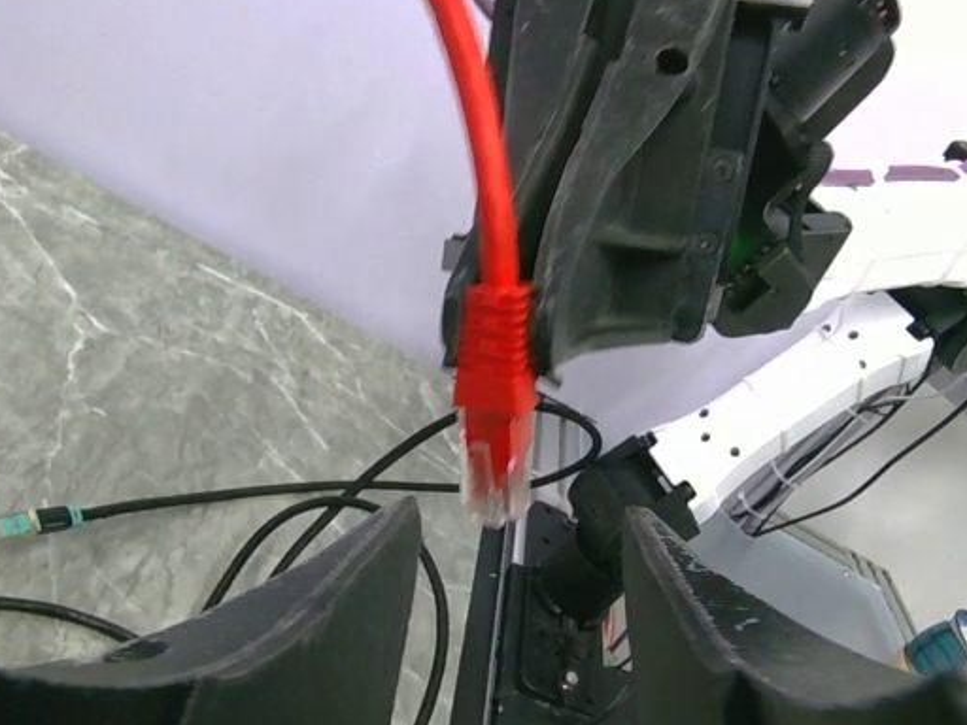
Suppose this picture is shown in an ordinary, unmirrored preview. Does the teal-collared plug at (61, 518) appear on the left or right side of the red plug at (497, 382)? left
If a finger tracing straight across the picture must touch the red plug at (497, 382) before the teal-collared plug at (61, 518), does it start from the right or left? right
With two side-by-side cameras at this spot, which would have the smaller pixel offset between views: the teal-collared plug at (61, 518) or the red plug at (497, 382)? the teal-collared plug
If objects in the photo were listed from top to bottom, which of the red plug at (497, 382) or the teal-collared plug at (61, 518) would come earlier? the red plug
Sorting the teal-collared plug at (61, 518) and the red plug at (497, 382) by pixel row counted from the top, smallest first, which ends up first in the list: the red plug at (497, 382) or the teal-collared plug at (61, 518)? the red plug
